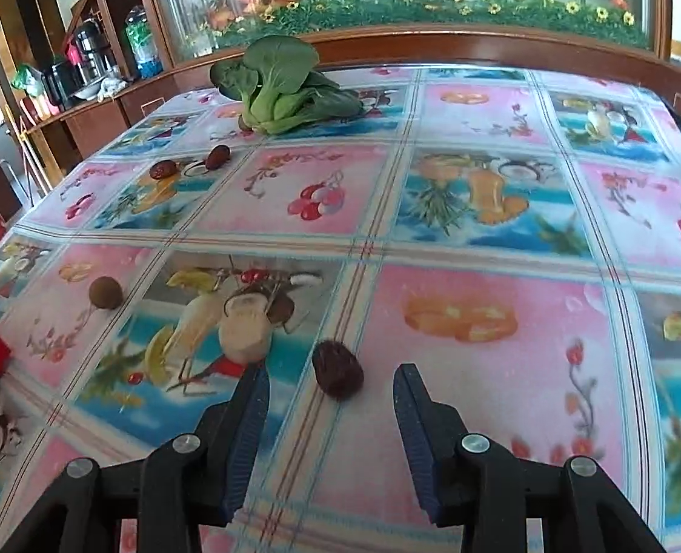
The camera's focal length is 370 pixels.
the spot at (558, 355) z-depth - 14 cm
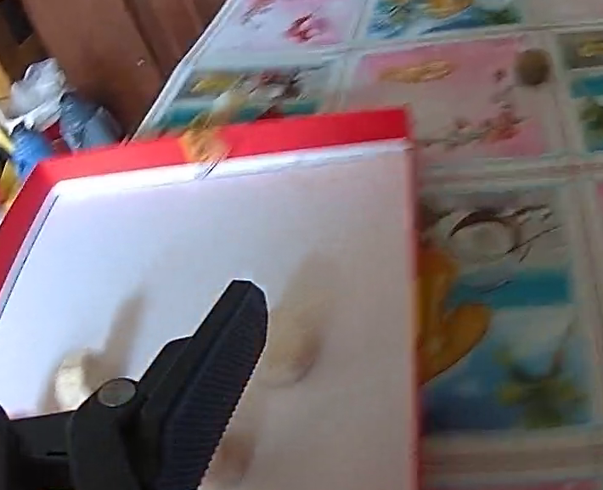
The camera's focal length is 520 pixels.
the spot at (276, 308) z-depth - 23 cm
